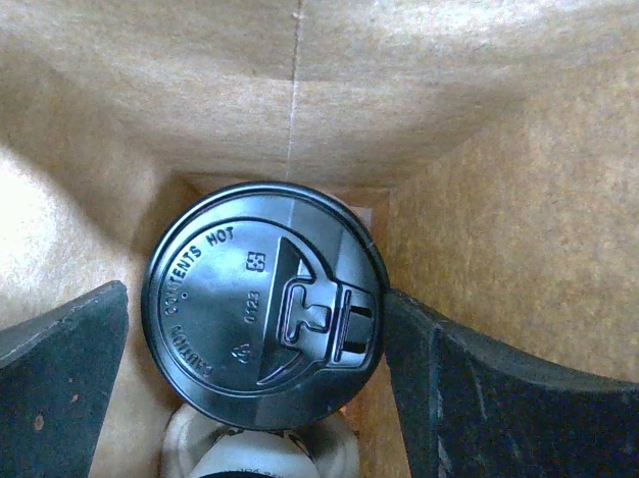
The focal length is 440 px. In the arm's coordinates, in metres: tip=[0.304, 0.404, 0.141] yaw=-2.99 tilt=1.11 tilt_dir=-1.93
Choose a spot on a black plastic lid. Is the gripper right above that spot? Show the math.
Black plastic lid: pixel (266, 284)
Going straight down, the gripper lands at: (252, 294)
Gap right in the image ≈ -0.005 m, ignoring height (the point only appears right of the landing spot because of the viewpoint)
Gap up in the image ≈ 0.005 m
Image right, in the arm's axes = (cos(yaw), sin(yaw)) = (cos(-2.99), sin(-2.99)) = (-0.989, -0.151)
Image up, in the arm's axes = (-sin(yaw), cos(yaw)) = (0.151, -0.989)
Move = gap right * image right + gap up * image up = -0.005 * (-0.989, -0.151) + 0.005 * (0.151, -0.989) = (0.006, -0.004) m
New position = tip + move = (0.304, 0.404) + (0.006, -0.004) = (0.310, 0.400) m
Length of the move = sqrt(0.006^2 + (-0.004)^2) = 0.007 m
Lined up (within 0.02 m)? 0.007 < 0.02, so yes
